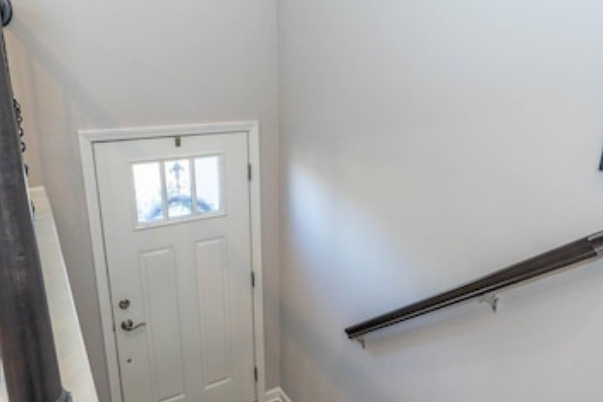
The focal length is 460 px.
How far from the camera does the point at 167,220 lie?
3.00m

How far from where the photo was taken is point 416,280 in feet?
6.96

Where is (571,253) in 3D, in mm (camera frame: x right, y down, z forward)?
(790, 152, 1375)

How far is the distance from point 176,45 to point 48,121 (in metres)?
0.82

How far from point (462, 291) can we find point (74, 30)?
227cm

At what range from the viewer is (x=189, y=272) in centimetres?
316

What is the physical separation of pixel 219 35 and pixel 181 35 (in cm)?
23

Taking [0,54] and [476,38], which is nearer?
[0,54]

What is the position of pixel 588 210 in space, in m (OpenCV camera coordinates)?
(0.87, 0.03, 1.43)

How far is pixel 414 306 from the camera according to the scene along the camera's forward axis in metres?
2.03

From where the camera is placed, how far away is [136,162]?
2.78 meters

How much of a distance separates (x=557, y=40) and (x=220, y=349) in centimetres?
292

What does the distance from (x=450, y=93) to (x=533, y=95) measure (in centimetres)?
34

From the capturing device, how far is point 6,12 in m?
2.02

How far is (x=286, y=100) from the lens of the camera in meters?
3.01

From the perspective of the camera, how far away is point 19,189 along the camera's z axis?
1.81ft

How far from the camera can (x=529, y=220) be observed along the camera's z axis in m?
1.59

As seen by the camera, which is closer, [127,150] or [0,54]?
[0,54]

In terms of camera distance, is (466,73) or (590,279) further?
(466,73)

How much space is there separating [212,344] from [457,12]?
2.72 m

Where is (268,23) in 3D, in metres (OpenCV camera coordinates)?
(-0.21, -1.14, 2.93)

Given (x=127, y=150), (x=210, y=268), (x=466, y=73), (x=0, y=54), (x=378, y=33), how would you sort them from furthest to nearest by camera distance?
(x=210, y=268), (x=127, y=150), (x=378, y=33), (x=466, y=73), (x=0, y=54)

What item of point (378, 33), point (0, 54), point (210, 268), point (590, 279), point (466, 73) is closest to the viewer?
point (0, 54)
